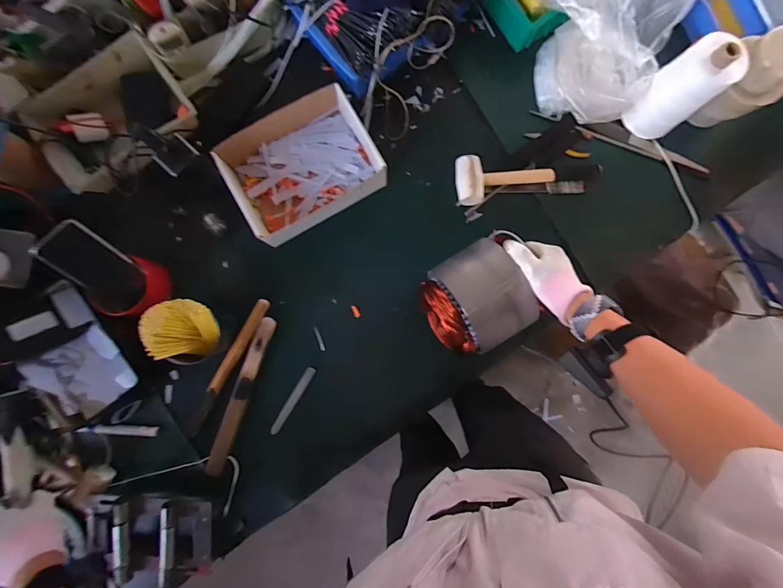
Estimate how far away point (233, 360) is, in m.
0.629
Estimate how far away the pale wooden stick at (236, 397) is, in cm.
63.5
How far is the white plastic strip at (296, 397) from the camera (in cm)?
65.1
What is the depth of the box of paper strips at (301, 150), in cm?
63.8
